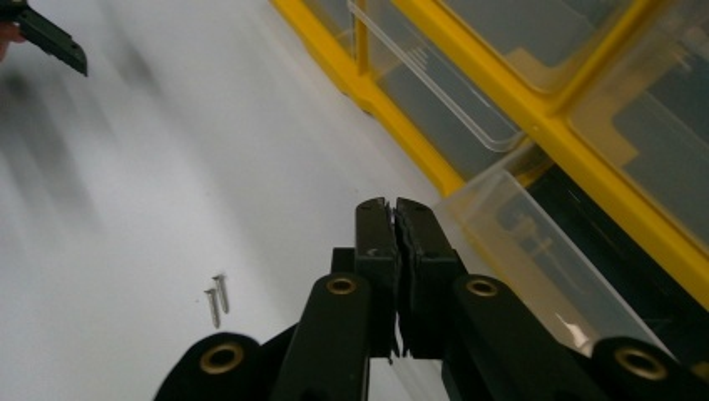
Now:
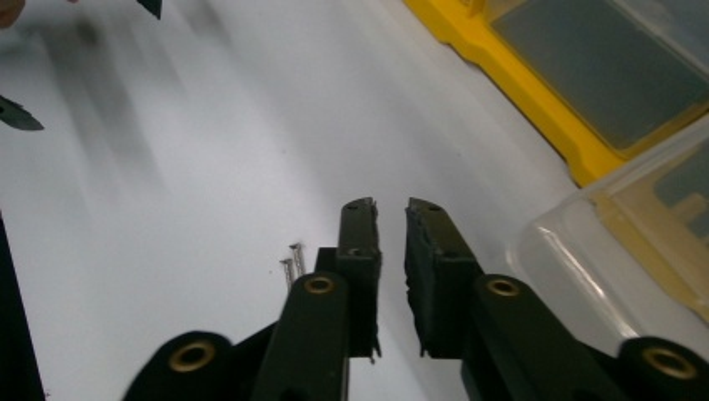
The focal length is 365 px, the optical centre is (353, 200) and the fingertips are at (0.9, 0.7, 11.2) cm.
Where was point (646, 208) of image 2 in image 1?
[489, 230]
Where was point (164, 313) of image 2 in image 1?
[102, 345]
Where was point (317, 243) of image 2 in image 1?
[238, 273]
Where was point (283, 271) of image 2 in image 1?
[207, 300]
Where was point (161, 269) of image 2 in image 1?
[98, 306]
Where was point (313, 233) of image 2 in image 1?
[234, 264]
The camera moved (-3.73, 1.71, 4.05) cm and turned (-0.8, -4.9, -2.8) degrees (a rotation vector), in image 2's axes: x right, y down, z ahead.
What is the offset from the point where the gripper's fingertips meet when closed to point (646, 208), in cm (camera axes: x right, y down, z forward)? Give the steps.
Same point in image 1: (489, 230)
Lens distortion: small
Corrected for the turn = (489, 230) rotated by (0.8, 4.9, 2.8) degrees = (524, 233)
Disparity in x = 524 − 646 = -122 px
Pixels from centre = 524 − 353 = 171 px
Depth = (focal length × move right − pixels from centre × move ahead) ÷ disparity = (365 × (-3.73) − 171 × 4.05) ÷ (-122) = (-1361.45 − 692.55) ÷ (-122) = -2054 ÷ (-122) = 16.8 cm
Right of the camera = (x − centre x) × depth ÷ focal length = (646 − 353) × 16.8 ÷ 365 = 13.5 cm
Down from the camera = (y − centre y) × depth ÷ focal length = (208 − 200) × 16.8 ÷ 365 = 0.4 cm
Offset = (right, down, depth) − fingertips = (13.5, 0.4, 16.8) − (0.9, 0.7, 11.2) = (12.6, -0.3, 5.6) cm
Between the fingers? no
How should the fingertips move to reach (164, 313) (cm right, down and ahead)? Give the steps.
Same point in image 1: (102, 345)
Lens distortion: small, but the point shifts too little to triangulate reliably
Depth ≈ 19.9 cm
Right of the camera = (x − centre x) × depth ÷ focal length = (164 − 353) × 19.9 ÷ 365 = -10.3 cm
Down from the camera = (y − centre y) × depth ÷ focal length = (313 − 200) × 19.9 ÷ 365 = 6.2 cm
Offset = (right, down, depth) − fingertips = (-10.3, 6.2, 19.9) − (0.9, 0.7, 11.2) = (-11.2, 5.5, 8.7) cm
Between the fingers? no
